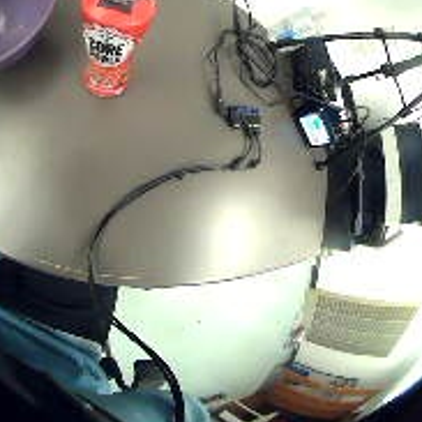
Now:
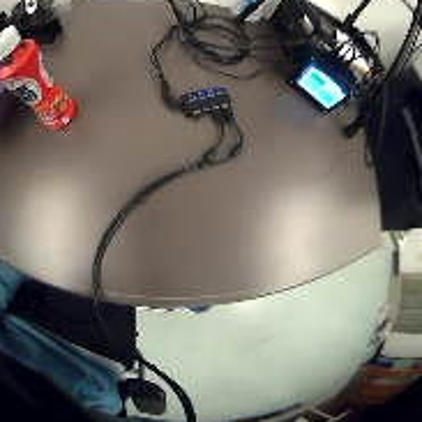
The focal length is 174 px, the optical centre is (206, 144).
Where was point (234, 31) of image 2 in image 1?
[269, 57]
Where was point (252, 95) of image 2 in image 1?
[269, 119]
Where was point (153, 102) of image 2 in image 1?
[200, 101]
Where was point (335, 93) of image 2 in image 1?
[322, 137]
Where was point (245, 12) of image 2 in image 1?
[281, 44]
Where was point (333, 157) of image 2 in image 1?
[304, 183]
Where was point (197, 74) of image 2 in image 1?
[237, 86]
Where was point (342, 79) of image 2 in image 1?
[331, 129]
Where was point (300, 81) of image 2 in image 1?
[302, 120]
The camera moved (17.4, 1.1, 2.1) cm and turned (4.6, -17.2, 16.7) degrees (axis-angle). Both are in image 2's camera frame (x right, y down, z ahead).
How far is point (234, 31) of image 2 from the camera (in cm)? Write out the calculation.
In image 1: (269, 57)
Lens distortion: too large to triangulate
Estimated depth ~ 42.2 cm
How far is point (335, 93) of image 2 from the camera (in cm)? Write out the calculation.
In image 1: (322, 137)
Lens distortion: too large to triangulate
Estimated depth ~ 34.2 cm
